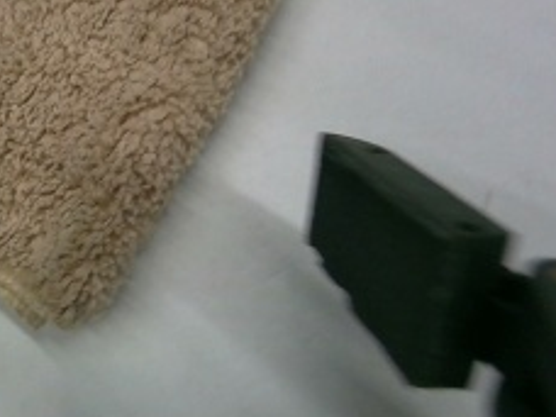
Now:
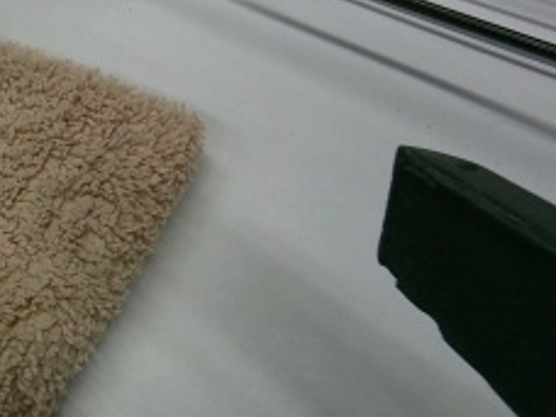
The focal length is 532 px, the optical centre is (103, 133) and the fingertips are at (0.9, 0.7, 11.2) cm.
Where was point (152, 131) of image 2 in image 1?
out of view
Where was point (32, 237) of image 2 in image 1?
[130, 49]
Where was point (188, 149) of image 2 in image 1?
out of view
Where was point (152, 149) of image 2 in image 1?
out of view
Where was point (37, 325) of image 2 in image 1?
[150, 118]
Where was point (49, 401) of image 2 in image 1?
[166, 190]
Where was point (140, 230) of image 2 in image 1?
[241, 32]
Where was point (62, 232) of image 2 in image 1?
[161, 38]
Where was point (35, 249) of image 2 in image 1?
[134, 59]
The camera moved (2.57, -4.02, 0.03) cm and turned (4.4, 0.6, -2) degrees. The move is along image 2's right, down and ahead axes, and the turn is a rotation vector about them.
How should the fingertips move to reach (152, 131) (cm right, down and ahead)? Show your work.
Same point in image 1: out of view, so can't triangulate
Depth by eye ≈ 15.5 cm
Right of the camera = (x − centre x) × depth / focal length = (152 − 103) × 15.5 / 532 = 1.4 cm
Down from the camera = (y − centre y) × depth / focal length = (131 − 133) × 15.5 / 532 = -0.1 cm
From the fingertips = (right, down, depth) − fingertips = (1.4, -0.1, 15.5) − (0.9, 0.7, 11.2) = (0.5, -0.8, 4.3) cm
Is that point where the fingertips would close? no
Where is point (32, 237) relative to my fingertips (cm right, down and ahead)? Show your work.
Same point in image 1: (130, 49)
Lens distortion: small
With the camera's turn undone = (130, 49) rotated by (-4.4, -0.6, 2) degrees = (126, 91)
Disparity in y = 91 − 237 = -146 px
Pixels from centre = 91 − 133 = -42 px
Depth = (focal length × move down − pixels from centre × move ahead) / disparity = (532 × (-4.02) − (-42) × 0.03) / (-146) = (-2138.64 − (-1.26)) / (-146) = -2137.38 / (-146) = 14.6 cm
Right of the camera = (x − centre x) × depth / focal length = (32 − 103) × 14.6 / 532 = -1.9 cm
Down from the camera = (y − centre y) × depth / focal length = (237 − 133) × 14.6 / 532 = 2.9 cm
From the fingertips = (right, down, depth) − fingertips = (-1.9, 2.9, 14.6) − (0.9, 0.7, 11.2) = (-2.8, 2.2, 3.4) cm
Is that point where the fingertips would close? no
